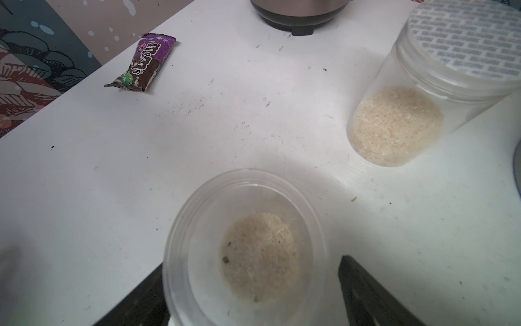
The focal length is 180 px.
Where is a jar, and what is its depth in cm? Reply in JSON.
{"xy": [449, 70], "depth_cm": 11.4}
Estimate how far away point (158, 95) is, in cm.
27.6
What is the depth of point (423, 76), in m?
0.125
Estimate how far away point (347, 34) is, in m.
0.322
